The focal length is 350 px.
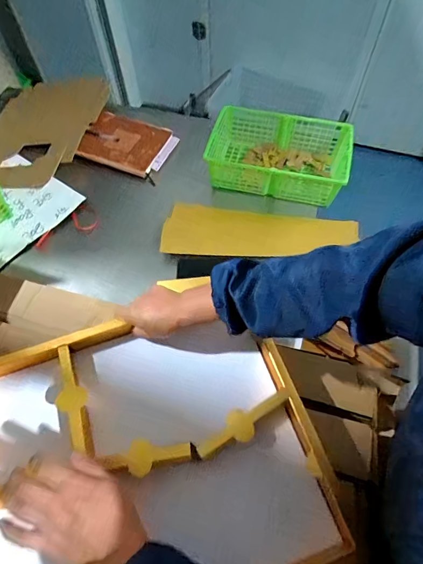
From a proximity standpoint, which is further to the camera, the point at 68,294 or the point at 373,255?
the point at 68,294

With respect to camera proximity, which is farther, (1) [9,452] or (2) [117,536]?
(1) [9,452]

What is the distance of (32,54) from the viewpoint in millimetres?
1905

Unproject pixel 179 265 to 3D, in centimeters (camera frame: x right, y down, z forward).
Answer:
(-7.0, -3.6, 76.6)

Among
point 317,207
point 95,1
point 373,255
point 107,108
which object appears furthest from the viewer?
point 95,1

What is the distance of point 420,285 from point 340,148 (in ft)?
2.257

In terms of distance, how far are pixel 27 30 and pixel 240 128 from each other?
5.287 feet

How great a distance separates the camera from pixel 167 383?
1.793 feet

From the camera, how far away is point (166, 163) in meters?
0.922

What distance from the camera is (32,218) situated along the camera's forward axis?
2.814ft

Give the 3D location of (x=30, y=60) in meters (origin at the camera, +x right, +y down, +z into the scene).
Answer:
(-1.006, -1.234, 1.943)

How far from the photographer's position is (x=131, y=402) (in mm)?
537

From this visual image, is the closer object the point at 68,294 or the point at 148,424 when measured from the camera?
the point at 148,424

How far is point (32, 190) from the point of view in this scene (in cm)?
90.1

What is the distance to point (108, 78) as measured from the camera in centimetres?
190.7

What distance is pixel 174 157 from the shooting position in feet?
3.054

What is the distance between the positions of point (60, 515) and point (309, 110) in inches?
81.12

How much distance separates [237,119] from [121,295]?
53.1 centimetres

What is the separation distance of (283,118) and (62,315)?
2.307 feet

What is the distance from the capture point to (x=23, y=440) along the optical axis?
0.493m

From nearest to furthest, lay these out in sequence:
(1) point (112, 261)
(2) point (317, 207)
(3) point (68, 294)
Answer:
(3) point (68, 294), (1) point (112, 261), (2) point (317, 207)

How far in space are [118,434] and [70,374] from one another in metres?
0.114

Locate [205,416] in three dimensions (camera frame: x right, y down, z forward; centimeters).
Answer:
(-0.9, 20.4, 53.0)
